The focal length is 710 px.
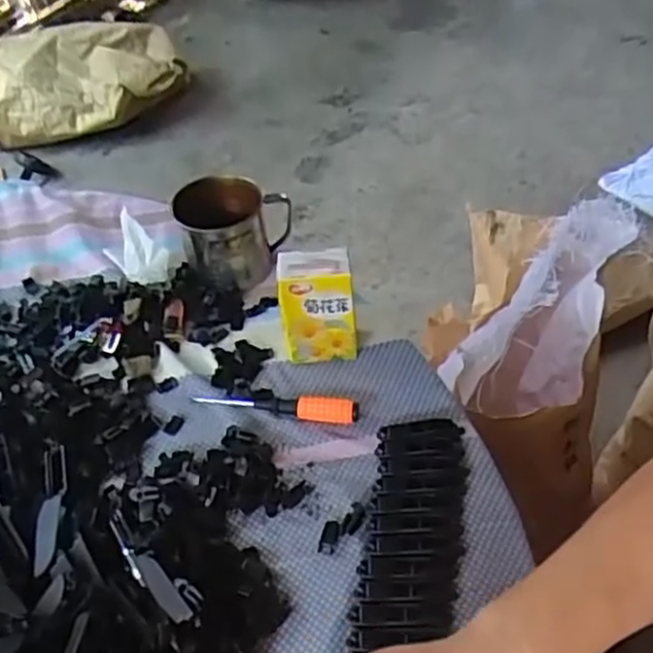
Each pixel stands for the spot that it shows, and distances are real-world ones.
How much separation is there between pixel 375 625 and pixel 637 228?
2.679 feet

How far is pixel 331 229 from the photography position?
2179mm

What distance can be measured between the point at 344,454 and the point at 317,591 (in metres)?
0.13

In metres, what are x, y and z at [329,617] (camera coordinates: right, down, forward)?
(0.002, 0.221, 0.526)

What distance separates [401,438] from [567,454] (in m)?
0.49

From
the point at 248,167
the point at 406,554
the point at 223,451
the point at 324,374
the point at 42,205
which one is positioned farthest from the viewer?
the point at 248,167

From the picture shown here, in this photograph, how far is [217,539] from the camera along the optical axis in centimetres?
56.7

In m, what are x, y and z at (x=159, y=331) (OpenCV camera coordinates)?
(-0.170, 0.006, 0.733)

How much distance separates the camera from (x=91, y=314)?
29.52 inches

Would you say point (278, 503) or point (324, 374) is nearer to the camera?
point (278, 503)

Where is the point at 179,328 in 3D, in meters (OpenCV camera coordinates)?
(-0.151, 0.003, 0.737)

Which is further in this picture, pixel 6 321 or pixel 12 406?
pixel 6 321

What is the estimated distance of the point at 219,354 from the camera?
0.70 m

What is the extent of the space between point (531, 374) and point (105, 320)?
74.5 centimetres

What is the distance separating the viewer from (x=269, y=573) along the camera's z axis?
0.55 m

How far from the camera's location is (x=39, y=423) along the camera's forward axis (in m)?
0.65

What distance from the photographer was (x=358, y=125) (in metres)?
2.59

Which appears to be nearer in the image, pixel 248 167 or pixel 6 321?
pixel 6 321

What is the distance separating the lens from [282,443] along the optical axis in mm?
633

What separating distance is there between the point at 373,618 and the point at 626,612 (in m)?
0.23

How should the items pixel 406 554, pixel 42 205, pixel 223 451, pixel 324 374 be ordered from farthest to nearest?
pixel 42 205
pixel 324 374
pixel 223 451
pixel 406 554

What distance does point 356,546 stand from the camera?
56.2 cm

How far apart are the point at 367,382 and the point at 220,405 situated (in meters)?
0.14
